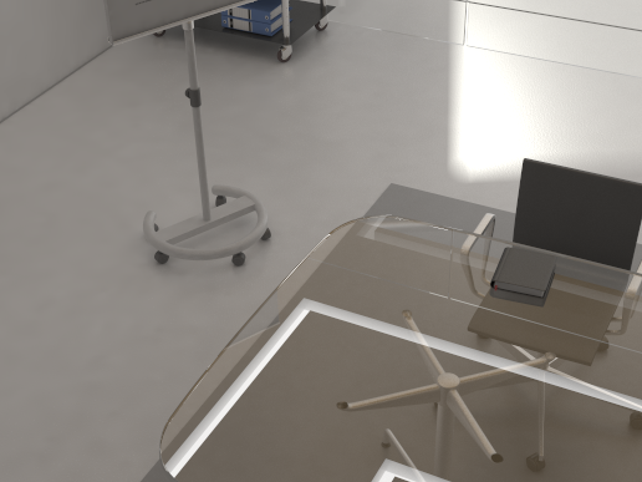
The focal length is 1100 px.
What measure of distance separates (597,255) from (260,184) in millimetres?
1880

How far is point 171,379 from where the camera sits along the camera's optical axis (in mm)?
4098

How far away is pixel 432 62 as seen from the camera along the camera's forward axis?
243 inches

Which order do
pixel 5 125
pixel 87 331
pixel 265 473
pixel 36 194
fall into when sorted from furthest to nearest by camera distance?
pixel 5 125
pixel 36 194
pixel 87 331
pixel 265 473

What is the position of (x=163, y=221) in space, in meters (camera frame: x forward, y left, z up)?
(4.96, 0.71, 0.09)

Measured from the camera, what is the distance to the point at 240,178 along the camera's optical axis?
17.2ft

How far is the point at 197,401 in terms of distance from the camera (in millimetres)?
2952

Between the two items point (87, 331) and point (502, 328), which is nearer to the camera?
point (502, 328)

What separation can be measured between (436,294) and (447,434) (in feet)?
1.91

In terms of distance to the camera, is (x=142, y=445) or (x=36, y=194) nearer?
(x=142, y=445)

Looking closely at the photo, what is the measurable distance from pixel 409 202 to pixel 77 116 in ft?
6.25

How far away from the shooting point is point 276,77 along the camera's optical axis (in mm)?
6082

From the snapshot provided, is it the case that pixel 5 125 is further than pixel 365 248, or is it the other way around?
pixel 5 125

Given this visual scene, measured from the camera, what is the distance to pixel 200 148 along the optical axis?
4.56 m

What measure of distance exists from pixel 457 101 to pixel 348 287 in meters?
2.68

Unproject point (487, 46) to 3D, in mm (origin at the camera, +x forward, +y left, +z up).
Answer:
(6287, -934, 1092)

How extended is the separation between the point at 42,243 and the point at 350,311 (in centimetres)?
207

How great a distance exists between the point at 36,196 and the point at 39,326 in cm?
99

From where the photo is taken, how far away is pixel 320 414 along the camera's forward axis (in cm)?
291

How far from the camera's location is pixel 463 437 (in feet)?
9.28

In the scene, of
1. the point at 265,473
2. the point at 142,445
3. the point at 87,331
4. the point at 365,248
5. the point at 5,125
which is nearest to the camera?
the point at 265,473

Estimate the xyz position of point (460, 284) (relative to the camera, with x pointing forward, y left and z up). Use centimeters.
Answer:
(335, -42, -13)

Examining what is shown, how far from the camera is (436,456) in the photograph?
9.10 ft
